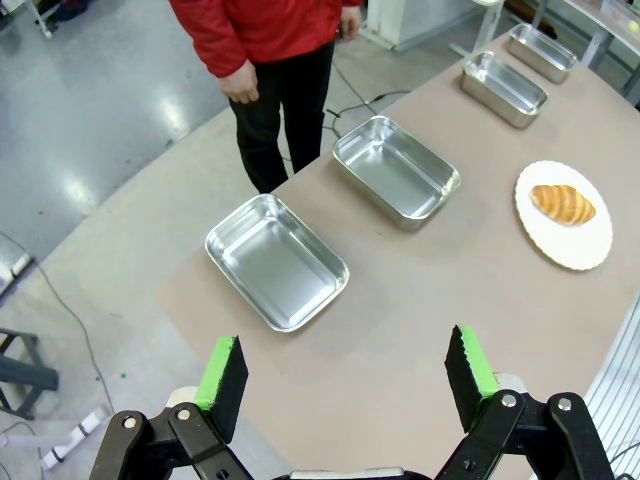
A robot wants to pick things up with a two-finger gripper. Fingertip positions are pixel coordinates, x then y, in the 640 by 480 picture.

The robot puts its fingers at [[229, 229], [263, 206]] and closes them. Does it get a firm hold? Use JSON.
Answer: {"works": false, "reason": "too_narrow"}

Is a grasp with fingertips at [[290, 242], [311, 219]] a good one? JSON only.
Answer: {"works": true}

